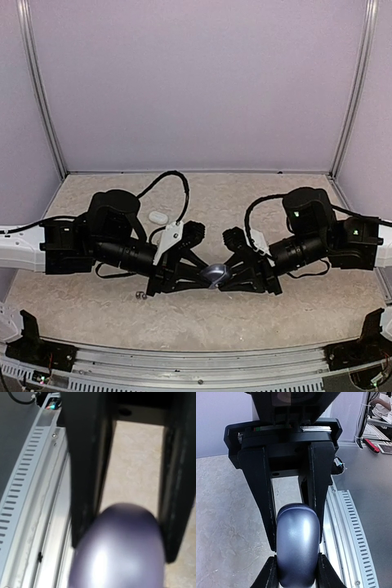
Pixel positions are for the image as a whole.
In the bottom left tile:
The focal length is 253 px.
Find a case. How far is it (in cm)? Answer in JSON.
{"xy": [119, 549], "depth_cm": 6.8}
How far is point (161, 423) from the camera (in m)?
0.141
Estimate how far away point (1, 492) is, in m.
0.383
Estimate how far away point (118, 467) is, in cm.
41.5
